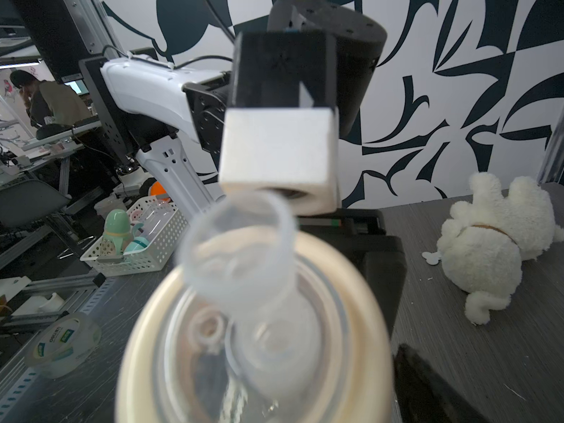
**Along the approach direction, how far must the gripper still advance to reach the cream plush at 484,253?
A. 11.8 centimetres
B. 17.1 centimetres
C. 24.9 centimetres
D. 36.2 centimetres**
C. 24.9 centimetres

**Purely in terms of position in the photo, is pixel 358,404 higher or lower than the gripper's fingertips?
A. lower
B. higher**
A. lower

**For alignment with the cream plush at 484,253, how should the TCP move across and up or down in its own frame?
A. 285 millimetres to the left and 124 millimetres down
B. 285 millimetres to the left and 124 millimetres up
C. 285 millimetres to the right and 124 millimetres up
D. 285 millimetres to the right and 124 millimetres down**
D. 285 millimetres to the right and 124 millimetres down

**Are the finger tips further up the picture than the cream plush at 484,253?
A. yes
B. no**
B. no

